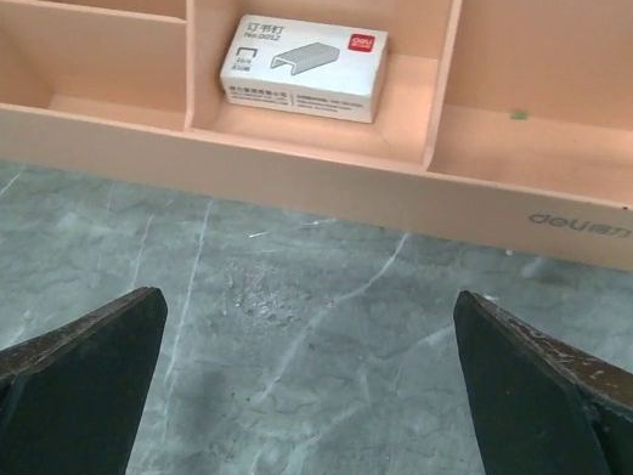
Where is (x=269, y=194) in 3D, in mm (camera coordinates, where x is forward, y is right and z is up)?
(199, -18, 16)

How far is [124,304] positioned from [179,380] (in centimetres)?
6.3

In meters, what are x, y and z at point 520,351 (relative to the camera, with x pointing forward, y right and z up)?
(0.100, 0.039, -0.022)

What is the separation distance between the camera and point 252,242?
0.203 m

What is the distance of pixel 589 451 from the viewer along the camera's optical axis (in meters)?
0.072

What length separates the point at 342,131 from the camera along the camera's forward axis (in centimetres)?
19.0

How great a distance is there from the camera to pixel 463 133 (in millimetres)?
213

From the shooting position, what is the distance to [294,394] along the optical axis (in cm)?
17.7

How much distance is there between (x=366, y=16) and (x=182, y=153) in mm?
82

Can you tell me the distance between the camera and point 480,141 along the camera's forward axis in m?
0.211

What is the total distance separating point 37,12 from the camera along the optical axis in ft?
0.590

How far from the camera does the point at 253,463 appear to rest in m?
0.169

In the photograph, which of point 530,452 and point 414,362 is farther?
point 414,362

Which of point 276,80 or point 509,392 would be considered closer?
point 509,392

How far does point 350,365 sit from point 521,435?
0.086 meters

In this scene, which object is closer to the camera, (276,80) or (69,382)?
(69,382)

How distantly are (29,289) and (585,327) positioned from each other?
204mm

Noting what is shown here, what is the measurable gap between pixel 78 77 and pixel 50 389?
0.509 feet

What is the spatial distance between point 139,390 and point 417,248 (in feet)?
0.358

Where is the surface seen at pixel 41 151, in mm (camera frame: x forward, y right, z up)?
(211, -110, 34)

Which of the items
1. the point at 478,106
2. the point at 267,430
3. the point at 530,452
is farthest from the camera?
the point at 478,106

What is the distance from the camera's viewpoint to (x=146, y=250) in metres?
0.205

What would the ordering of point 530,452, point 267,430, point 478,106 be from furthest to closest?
point 478,106, point 267,430, point 530,452
